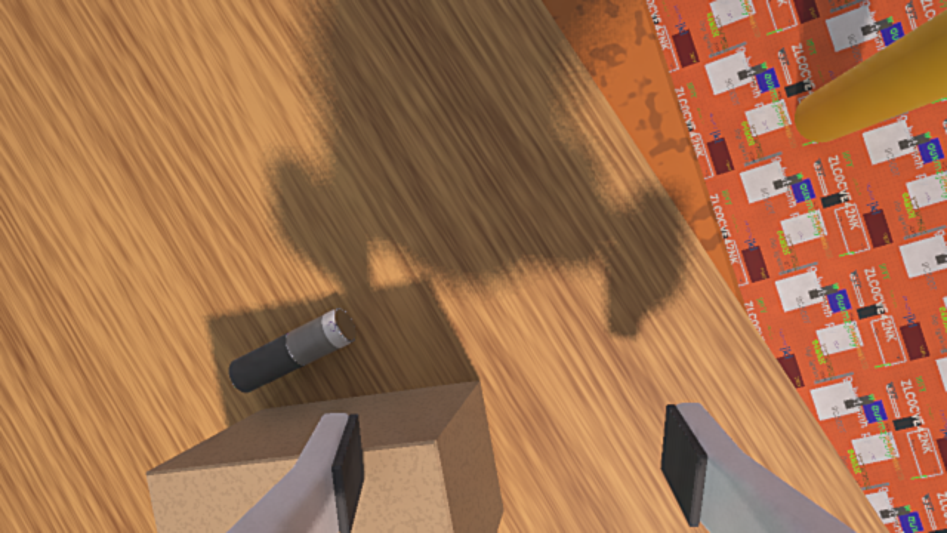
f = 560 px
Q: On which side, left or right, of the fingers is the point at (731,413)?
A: right
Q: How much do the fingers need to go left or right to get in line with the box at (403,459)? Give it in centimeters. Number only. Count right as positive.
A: -2.9
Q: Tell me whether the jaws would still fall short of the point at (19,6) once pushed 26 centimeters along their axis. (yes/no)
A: No.
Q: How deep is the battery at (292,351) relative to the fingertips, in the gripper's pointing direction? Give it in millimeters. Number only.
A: 62
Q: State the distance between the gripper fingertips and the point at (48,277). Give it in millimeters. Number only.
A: 225
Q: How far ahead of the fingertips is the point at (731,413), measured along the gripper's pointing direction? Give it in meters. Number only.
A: 0.038
